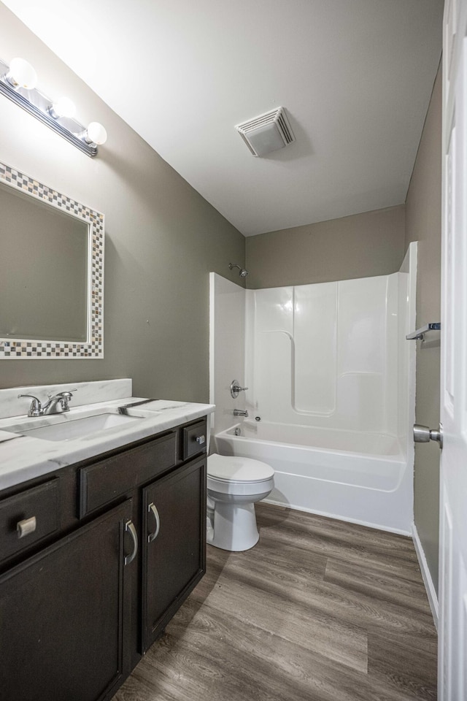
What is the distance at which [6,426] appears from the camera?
3.28ft

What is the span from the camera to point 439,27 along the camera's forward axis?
120 cm

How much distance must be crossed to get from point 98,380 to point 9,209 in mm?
793

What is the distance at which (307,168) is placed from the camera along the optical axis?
2092 millimetres

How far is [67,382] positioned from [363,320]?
246cm

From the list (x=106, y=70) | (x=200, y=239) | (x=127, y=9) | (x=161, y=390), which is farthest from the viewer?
(x=200, y=239)

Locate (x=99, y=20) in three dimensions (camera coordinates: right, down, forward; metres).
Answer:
(-0.53, -1.31, 1.19)

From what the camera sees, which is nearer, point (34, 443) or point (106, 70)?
point (34, 443)

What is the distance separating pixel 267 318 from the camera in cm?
320

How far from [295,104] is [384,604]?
2504 millimetres

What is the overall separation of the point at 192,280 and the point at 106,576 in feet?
6.02

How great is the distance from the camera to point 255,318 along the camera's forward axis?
325cm

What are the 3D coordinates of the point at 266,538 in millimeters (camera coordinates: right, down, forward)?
(210, 1186, 1899)

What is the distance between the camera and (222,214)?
2770 millimetres

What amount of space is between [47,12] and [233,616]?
259 cm

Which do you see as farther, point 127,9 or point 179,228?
point 179,228

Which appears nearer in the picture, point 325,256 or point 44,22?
point 44,22

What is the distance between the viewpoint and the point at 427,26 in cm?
120

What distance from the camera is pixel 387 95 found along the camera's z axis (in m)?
1.52

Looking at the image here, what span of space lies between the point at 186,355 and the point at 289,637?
1.59 meters

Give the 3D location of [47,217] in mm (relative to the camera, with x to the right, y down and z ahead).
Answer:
(-799, -567, 1289)

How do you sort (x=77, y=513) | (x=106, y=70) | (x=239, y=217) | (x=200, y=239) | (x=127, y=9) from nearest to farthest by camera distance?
(x=77, y=513) → (x=127, y=9) → (x=106, y=70) → (x=200, y=239) → (x=239, y=217)

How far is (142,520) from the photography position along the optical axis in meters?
1.05
